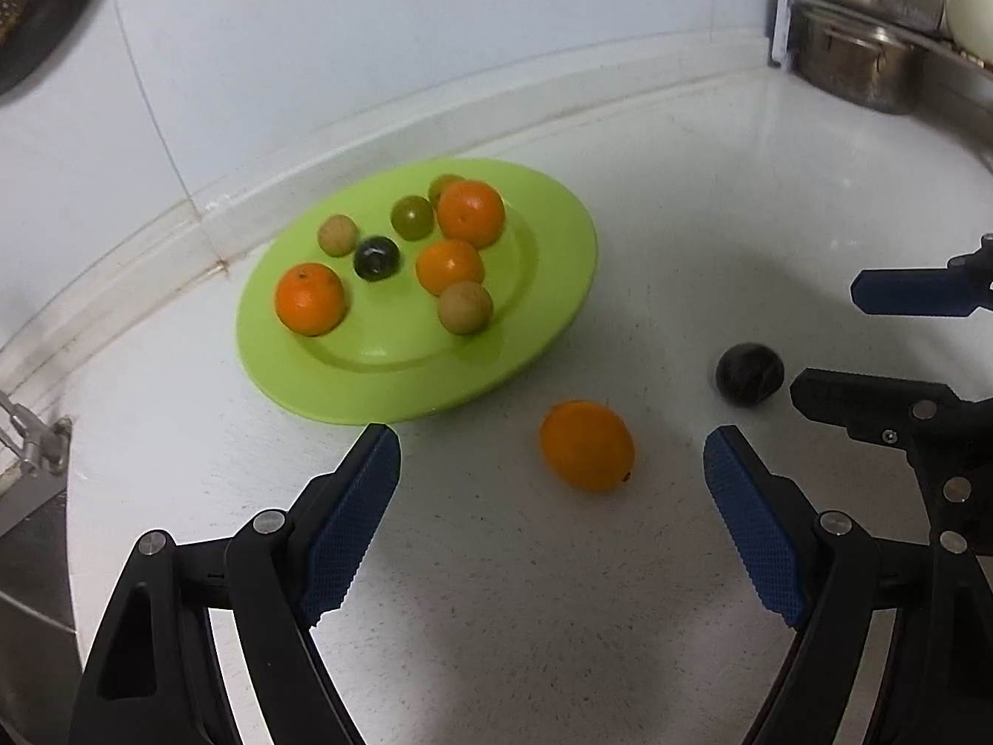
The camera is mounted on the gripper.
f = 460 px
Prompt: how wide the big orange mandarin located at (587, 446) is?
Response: 4 cm

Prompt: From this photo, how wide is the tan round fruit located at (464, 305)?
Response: 3 cm

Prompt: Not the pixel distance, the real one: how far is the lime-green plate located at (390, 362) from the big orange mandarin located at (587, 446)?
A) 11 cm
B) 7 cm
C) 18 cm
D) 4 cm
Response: A) 11 cm

